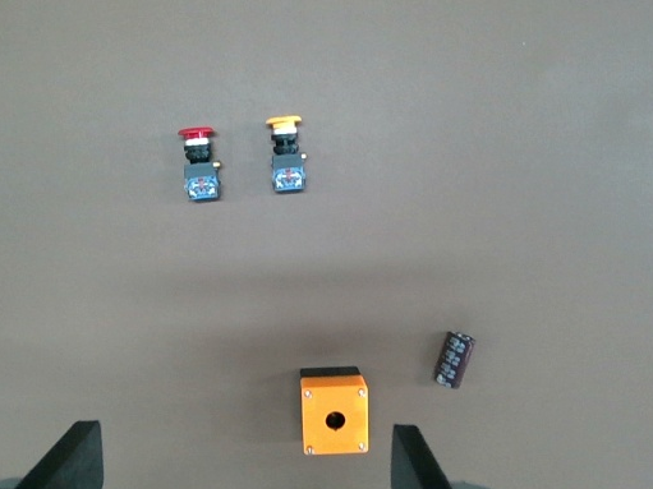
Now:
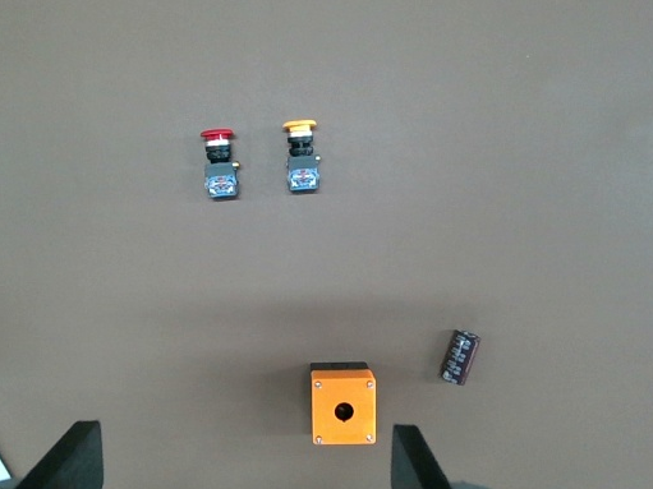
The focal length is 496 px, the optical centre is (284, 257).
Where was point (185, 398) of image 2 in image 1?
[171, 408]
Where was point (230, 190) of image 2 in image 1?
[211, 192]
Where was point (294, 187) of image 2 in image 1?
[279, 187]
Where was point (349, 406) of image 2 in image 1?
[340, 415]
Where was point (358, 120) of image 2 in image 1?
[345, 115]
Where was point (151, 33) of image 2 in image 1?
[123, 25]
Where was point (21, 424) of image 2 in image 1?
[0, 438]
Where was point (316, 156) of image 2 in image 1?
[301, 154]
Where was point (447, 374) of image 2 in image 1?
[441, 378]
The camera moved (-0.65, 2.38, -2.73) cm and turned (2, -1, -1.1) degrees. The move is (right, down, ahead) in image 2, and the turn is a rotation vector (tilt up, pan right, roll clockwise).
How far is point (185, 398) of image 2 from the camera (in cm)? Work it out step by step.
Same point in image 1: (171, 408)
Lens distortion: small
Corrected for the turn = (171, 408) rotated by (-2, 1, 1.1) degrees = (176, 424)
Shift in y = 424 − 398 = 26 px
Pixels from centre = 424 − 257 = 167 px
Depth = (focal length × move down − pixels from centre × move ahead) ÷ shift = (496 × 2.38 − 167 × (-2.73)) ÷ 26 = (1180.48 − (-455.91)) ÷ 26 = 1636.39 ÷ 26 = 62.9 cm
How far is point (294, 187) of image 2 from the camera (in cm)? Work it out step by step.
Same point in image 1: (279, 187)
Lens distortion: small
Corrected for the turn = (279, 187) rotated by (-2, 1, 1.1) degrees = (289, 205)
Shift in y = 205 − 187 = 18 px
Pixels from centre = 205 − 257 = -52 px
Depth = (focal length × move down − pixels from centre × move ahead) ÷ shift = (496 × 2.38 − (-52) × (-2.73)) ÷ 18 = (1180.48 − 141.96) ÷ 18 = 1038.52 ÷ 18 = 57.7 cm
